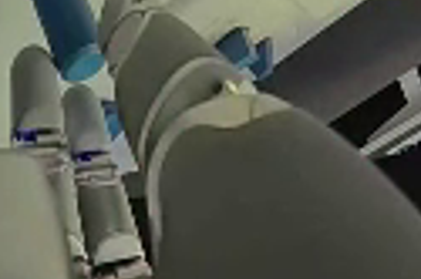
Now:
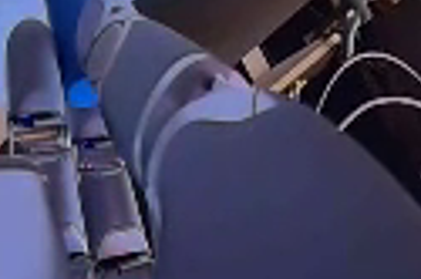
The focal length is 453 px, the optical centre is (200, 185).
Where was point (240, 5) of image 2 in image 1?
out of view
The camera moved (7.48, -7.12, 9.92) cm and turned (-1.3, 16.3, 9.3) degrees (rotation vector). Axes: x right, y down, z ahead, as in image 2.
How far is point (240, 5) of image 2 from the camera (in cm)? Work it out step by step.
Match in image 1: out of view, so can't triangulate
Depth ≈ 40.6 cm
